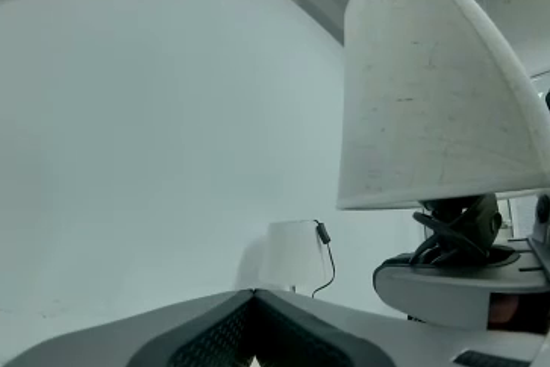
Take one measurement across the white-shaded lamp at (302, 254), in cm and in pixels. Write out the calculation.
Real size ≈ 17.0 cm
Edges: (264, 256), (324, 253)
Size in the image = √((324 − 264)² + (256 − 253)²) = 60 px
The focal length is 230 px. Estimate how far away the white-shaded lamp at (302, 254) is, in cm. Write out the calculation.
Distance = focal length × real size / size in the image = 230 × 17.0 / 60 = 65.2 cm
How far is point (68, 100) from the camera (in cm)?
45.3
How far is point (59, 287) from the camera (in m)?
0.38
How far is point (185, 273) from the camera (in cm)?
57.8
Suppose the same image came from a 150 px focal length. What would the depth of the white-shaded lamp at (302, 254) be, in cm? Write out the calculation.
Distance = focal length × real size / size in the image = 150 × 17.0 / 60 = 42.5 cm
